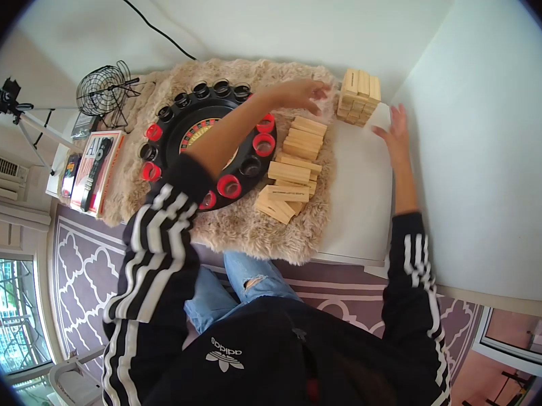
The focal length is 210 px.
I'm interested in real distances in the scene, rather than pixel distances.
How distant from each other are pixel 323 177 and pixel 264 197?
0.12 meters

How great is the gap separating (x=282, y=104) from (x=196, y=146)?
0.459 feet

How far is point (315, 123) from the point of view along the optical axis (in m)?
0.40

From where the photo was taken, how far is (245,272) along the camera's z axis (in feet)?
1.96

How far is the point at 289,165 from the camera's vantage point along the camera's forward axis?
34.0cm

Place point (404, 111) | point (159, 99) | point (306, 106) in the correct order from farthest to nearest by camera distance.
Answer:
1. point (159, 99)
2. point (404, 111)
3. point (306, 106)

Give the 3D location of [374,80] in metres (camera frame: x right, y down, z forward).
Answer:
(0.205, -0.249, 0.326)

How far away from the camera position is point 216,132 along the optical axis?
24.6cm

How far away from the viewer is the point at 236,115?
256 mm

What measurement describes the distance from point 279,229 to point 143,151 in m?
0.33

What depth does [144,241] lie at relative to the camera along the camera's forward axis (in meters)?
0.16

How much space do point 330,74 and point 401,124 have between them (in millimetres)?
208

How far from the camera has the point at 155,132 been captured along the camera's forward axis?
0.38 metres

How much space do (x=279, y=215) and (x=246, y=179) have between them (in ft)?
0.28

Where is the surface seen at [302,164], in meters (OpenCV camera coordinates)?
(0.053, -0.063, 0.340)

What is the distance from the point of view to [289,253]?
36.6 cm

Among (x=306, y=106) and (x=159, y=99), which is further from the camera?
(x=159, y=99)

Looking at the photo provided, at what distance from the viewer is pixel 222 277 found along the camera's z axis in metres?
0.71

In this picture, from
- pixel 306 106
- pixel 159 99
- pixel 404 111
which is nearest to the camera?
pixel 306 106

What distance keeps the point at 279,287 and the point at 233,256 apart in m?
0.19

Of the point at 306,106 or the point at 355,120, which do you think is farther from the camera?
the point at 355,120

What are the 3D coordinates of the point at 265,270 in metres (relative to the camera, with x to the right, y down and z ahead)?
(-0.019, 0.204, 0.608)
